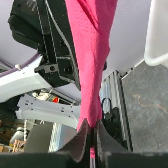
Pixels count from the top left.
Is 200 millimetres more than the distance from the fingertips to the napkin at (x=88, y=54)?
yes
